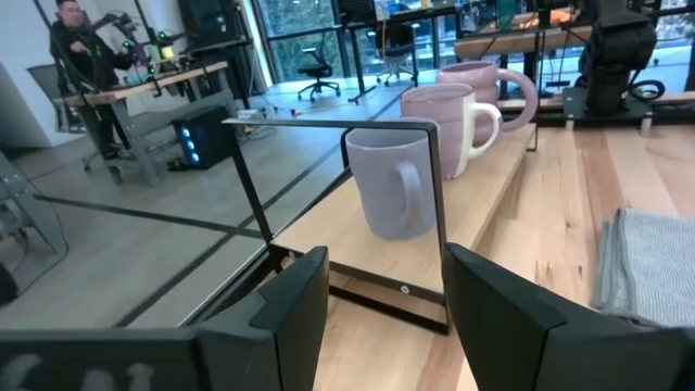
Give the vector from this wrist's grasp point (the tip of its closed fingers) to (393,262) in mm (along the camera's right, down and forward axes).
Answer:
(28, 37, 204)

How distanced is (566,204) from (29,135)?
5573mm

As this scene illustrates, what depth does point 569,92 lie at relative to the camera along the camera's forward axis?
0.711m

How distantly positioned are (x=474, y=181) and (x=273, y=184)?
236.4cm

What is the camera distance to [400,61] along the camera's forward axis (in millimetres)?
3790

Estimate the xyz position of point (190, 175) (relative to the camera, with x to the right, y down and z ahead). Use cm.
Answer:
(-143.3, -21.0, 313.6)

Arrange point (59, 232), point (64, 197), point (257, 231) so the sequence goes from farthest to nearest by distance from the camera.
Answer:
point (64, 197) → point (59, 232) → point (257, 231)

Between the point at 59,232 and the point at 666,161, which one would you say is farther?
the point at 59,232

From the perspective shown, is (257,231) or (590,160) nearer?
(590,160)

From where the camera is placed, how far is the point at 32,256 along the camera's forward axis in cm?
229.1

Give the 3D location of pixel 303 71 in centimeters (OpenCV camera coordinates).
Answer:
(-63.4, -171.7, 472.0)

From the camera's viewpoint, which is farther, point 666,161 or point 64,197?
point 64,197

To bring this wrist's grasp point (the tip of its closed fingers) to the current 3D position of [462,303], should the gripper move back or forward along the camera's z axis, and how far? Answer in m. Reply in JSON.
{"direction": "back", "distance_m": 0.020}

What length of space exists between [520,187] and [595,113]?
26.6 centimetres

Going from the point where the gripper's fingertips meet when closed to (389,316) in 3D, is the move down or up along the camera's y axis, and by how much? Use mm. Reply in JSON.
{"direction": "down", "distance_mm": 88}

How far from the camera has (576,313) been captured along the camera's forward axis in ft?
0.206

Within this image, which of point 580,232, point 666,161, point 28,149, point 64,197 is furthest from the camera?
point 28,149

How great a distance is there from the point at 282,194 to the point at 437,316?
224.6cm

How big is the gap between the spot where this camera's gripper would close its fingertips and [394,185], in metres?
0.196

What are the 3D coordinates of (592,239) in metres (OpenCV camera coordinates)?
(0.252, 0.042, 0.363)

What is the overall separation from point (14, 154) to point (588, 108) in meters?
6.108

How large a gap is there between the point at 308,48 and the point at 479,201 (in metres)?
4.823

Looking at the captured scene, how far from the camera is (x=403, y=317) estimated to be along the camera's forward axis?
313 millimetres

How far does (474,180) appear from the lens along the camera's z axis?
0.419 metres

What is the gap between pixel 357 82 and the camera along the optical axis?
4.559m

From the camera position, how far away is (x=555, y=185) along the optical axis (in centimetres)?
46.5

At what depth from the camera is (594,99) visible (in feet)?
1.976
